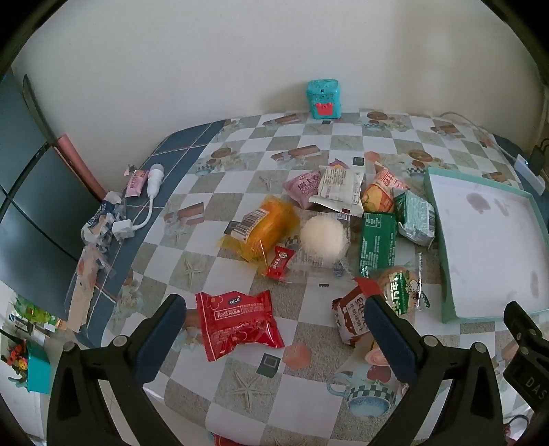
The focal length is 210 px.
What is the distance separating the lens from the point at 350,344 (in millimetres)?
184

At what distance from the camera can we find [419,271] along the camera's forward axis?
7.12 inches

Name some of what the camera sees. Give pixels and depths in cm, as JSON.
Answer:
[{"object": "orange packet", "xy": [264, 228], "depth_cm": 24.8}, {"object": "teal toy box", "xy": [323, 100], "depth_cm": 39.8}, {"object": "checkered tablecloth", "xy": [240, 144], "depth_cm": 45.9}, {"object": "white round bun", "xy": [324, 238], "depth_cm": 22.3}, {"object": "brown packet", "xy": [353, 317], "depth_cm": 16.6}, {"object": "green packet", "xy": [377, 244], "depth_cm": 21.3}]

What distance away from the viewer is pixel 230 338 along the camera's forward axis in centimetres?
18.2

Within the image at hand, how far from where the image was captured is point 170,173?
1.563 feet

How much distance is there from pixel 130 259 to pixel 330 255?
0.362 metres

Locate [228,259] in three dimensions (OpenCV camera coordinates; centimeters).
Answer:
(-6.3, 3.3, 28.7)

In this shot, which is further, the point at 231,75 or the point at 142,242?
the point at 231,75

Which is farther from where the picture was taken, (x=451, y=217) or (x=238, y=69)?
(x=238, y=69)

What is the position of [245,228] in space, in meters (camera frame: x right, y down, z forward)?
(-0.033, -0.009, 0.247)

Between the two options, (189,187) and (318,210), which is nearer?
(318,210)

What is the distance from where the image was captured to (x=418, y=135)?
13.63 inches

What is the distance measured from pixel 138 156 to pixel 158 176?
564 mm

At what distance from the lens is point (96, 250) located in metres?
0.336

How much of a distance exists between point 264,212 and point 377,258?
145mm

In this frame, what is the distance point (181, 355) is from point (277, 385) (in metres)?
0.128

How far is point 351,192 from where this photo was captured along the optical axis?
0.766 feet

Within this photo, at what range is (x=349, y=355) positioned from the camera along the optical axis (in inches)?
7.12
